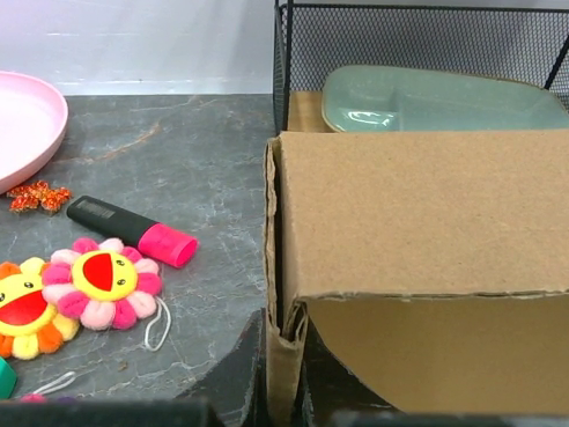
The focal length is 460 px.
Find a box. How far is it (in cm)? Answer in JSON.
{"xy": [471, 269], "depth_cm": 8.4}
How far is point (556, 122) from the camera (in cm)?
39.7
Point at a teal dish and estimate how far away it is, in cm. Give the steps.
Position in the image: (368, 98)
Edges: (323, 98), (558, 98)
Size in the image = 558 - 323 = 235 px
Physical size: about 21.9 cm
Distance = focal length * physical size / size in the image = 460 * 21.9 / 235 = 42.9 cm
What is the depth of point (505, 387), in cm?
19.4
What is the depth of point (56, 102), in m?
0.406
